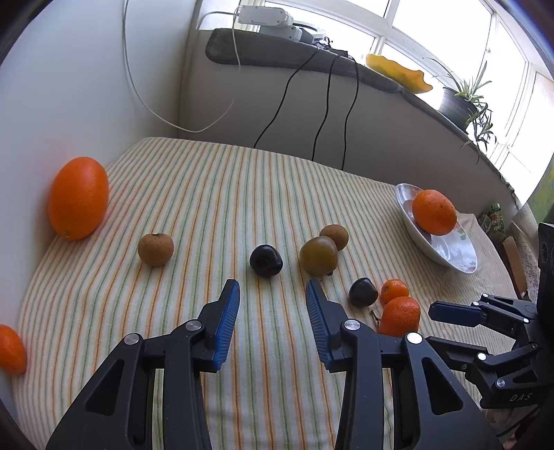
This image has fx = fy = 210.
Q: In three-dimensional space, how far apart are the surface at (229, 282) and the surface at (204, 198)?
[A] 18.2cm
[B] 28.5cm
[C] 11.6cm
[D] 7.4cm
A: C
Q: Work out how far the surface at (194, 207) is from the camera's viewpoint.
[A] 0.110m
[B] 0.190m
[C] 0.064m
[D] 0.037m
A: B
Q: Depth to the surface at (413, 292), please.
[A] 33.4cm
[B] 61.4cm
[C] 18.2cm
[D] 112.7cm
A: C
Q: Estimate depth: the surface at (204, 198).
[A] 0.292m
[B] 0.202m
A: B
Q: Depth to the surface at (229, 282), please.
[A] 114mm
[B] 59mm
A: A
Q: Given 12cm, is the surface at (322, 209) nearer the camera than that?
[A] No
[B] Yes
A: A
